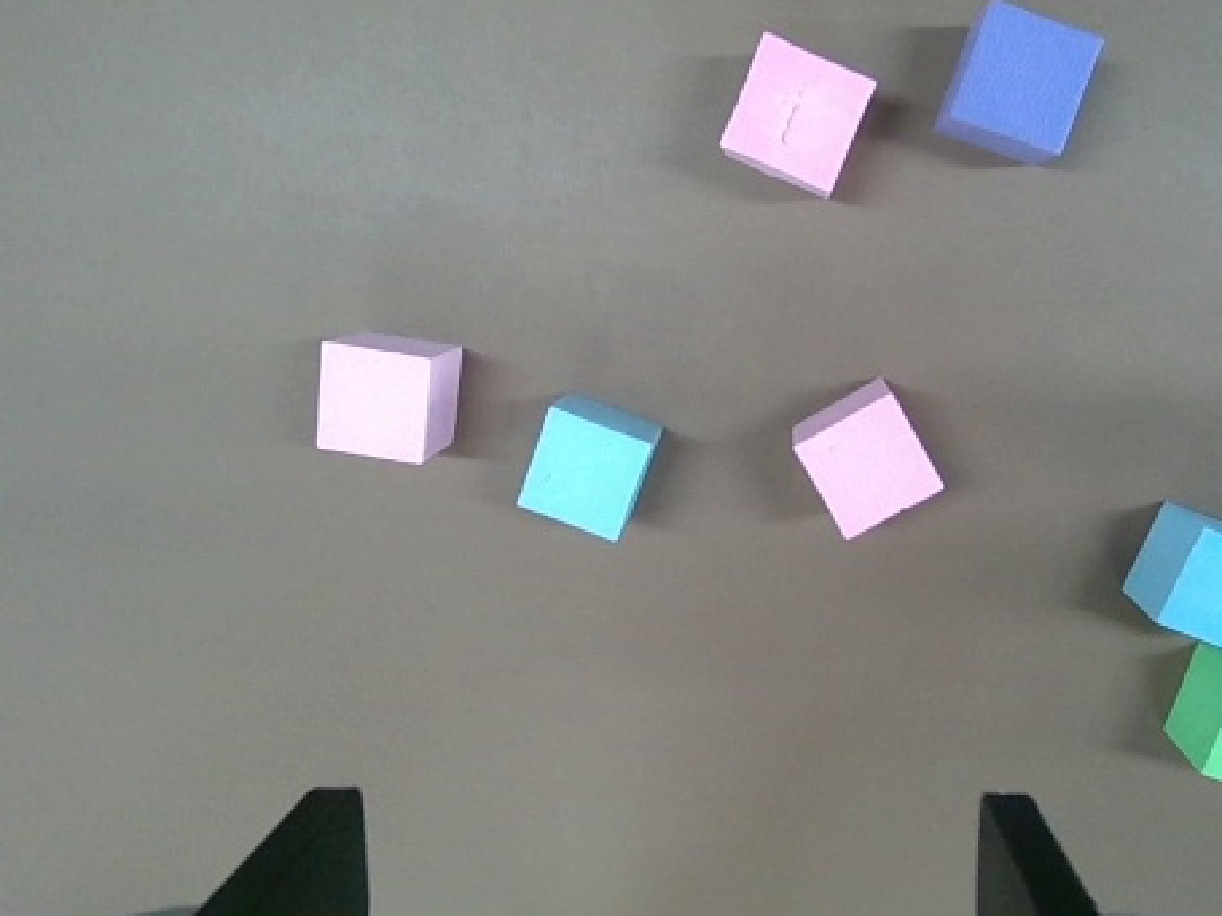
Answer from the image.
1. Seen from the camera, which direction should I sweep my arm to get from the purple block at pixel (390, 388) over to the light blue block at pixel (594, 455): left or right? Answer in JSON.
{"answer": "right"}
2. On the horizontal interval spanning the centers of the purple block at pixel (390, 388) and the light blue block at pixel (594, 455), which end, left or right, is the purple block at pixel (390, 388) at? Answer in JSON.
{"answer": "left"}
